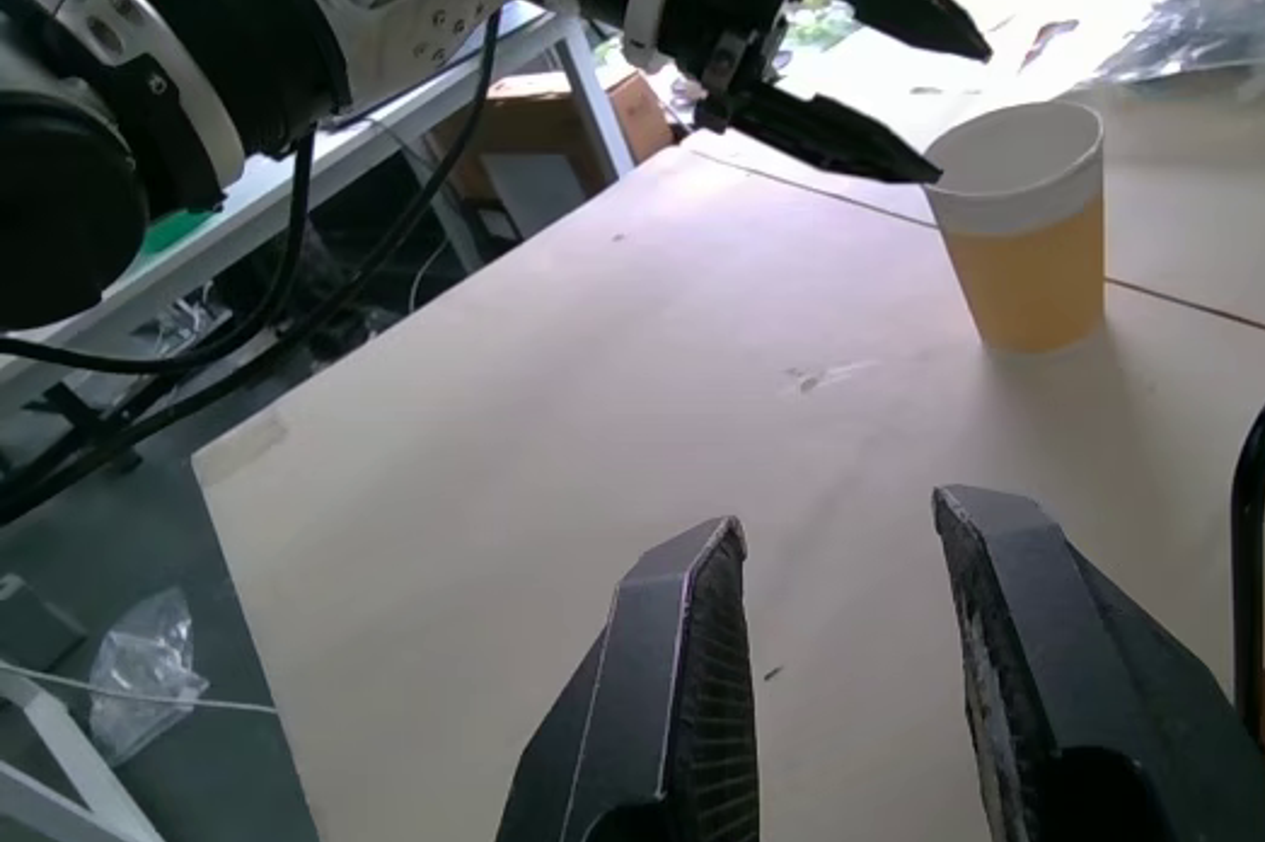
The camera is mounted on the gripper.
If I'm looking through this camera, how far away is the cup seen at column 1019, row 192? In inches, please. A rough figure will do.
14 inches.
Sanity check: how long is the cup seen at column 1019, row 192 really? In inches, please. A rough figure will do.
4 inches.
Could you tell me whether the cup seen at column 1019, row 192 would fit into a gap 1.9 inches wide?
No.
